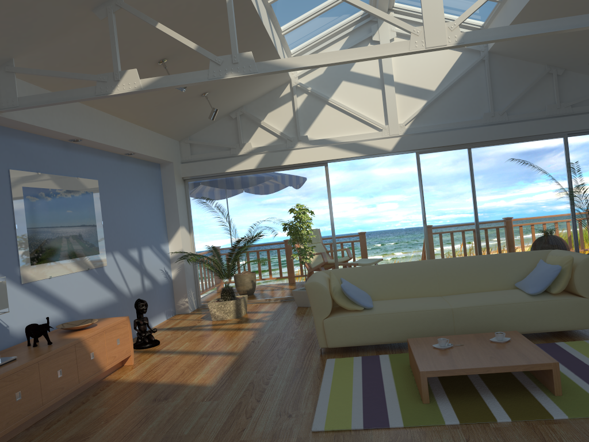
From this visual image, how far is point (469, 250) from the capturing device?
286 inches

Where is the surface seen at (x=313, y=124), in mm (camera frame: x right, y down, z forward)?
(276, -1421, 7526)

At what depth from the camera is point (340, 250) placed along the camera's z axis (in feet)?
29.0

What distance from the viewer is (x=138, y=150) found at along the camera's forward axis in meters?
6.22

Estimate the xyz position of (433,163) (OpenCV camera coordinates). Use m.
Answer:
(1.99, -0.83, 7.29)

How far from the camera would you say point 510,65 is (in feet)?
23.5

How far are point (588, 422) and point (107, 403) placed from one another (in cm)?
311

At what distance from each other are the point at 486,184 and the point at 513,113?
1065 millimetres

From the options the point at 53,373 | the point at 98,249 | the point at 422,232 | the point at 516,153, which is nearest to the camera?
the point at 53,373

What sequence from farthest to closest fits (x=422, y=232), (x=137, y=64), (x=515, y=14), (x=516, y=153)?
1. (x=422, y=232)
2. (x=516, y=153)
3. (x=515, y=14)
4. (x=137, y=64)

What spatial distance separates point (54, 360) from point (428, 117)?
5739 mm

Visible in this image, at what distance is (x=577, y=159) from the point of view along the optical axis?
7101mm

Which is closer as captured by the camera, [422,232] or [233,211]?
[233,211]

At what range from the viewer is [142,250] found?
257 inches

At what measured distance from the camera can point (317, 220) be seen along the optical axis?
7.57 metres

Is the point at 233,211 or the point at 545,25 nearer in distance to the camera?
the point at 545,25

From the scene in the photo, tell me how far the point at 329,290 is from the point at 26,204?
2681 mm

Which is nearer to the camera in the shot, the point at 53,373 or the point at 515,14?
the point at 53,373

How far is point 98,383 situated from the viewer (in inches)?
170

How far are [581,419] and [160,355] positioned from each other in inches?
145

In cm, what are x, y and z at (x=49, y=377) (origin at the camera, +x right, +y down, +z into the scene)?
(-170, 109, 354)

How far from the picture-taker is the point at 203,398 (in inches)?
143

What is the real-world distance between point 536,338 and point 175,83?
3538 millimetres
